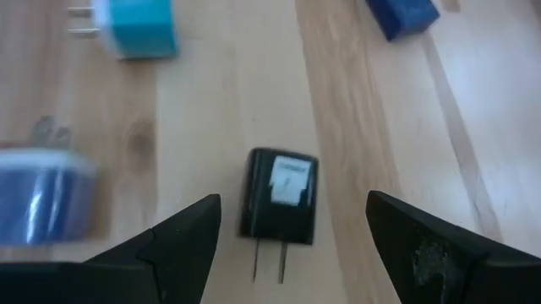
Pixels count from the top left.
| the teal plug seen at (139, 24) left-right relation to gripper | left |
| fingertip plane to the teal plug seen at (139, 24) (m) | 0.044 |
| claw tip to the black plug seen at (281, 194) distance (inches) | 0.3 |
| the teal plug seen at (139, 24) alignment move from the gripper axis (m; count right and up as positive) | [-0.073, 0.069] |
